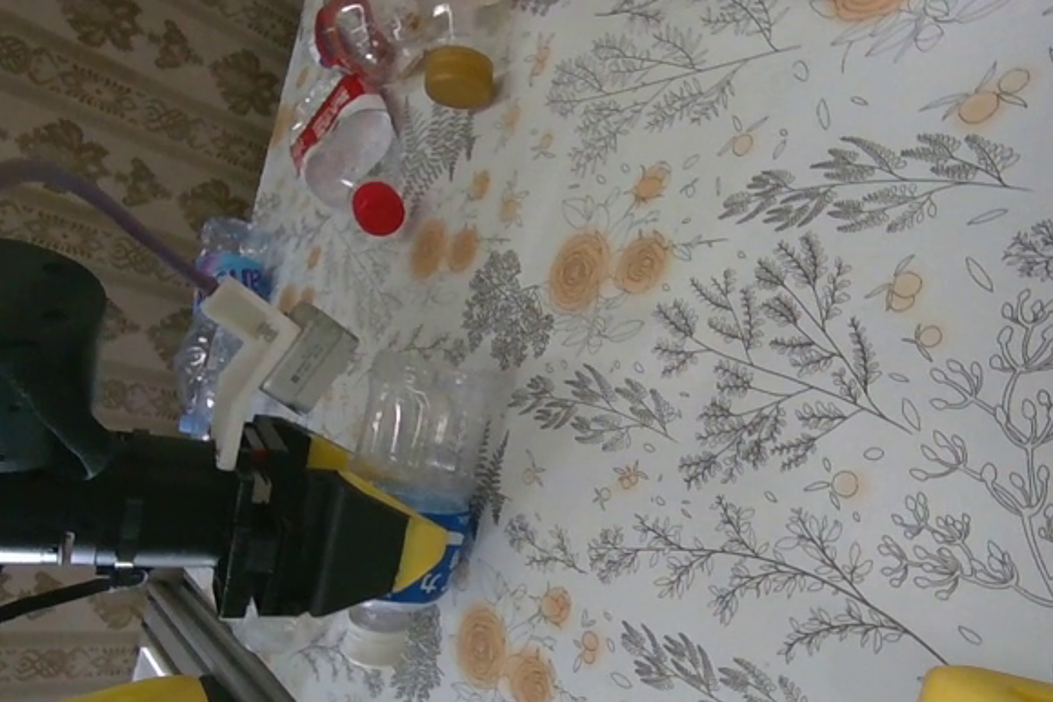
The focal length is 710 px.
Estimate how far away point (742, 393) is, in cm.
27.5
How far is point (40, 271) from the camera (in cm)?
23.8
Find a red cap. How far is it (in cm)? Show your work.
Pixel: (382, 208)
Edge pixels: (378, 180), (378, 235)
Span in pixels = 235 - 180 = 55 px
Real span ≈ 3.4 cm
Distance = focal length · real span / span in pixels = 710 · 3.4 / 55 = 43.9 cm
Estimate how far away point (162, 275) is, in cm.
73.2
